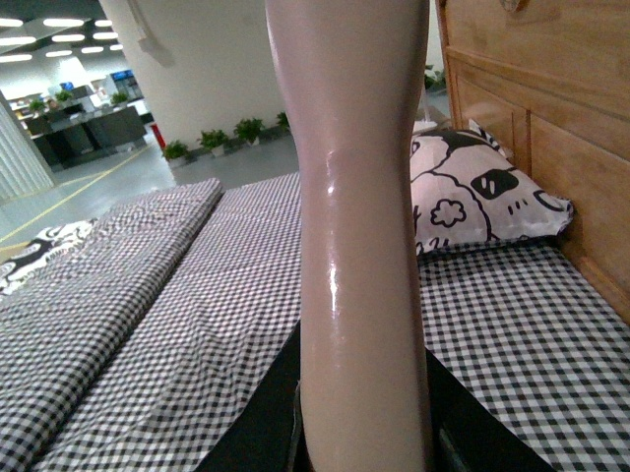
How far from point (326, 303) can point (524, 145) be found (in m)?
0.93

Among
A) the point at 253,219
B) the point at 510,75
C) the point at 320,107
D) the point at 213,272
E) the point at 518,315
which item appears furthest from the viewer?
the point at 253,219

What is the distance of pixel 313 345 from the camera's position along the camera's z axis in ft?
0.24

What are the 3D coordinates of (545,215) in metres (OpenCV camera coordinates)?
(0.431, -0.046, 0.726)

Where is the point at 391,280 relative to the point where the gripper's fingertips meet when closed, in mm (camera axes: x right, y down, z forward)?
(6, -15, -28)

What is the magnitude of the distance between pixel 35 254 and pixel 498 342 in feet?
5.75

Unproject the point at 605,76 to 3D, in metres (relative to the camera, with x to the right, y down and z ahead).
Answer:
(0.410, -0.232, 0.548)

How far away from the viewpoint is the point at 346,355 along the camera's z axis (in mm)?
69

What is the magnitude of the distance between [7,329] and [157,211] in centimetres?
64.2

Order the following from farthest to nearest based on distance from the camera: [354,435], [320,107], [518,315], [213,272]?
1. [213,272]
2. [518,315]
3. [320,107]
4. [354,435]

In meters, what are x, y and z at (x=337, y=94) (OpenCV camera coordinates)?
(0.005, -0.031, 0.084)

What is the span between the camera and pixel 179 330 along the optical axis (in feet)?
2.99

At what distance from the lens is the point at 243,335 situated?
83.4 centimetres

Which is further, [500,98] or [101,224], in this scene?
[101,224]

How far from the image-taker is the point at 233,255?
1190 mm

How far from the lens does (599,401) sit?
0.51 metres

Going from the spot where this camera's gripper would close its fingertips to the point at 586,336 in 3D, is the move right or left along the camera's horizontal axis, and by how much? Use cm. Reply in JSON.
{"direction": "right", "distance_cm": 40.6}

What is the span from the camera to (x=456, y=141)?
2.990ft

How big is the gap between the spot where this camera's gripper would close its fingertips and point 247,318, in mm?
818

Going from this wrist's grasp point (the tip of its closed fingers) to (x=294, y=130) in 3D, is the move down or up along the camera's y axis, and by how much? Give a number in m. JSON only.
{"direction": "up", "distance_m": 0.048}

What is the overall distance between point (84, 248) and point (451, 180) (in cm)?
121.4

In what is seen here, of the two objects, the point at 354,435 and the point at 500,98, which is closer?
the point at 354,435

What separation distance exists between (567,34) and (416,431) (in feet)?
2.46

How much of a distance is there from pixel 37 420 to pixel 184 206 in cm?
92.9

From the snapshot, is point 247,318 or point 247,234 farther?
point 247,234

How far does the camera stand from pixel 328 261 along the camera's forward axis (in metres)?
0.07

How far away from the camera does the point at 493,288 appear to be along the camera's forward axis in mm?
739
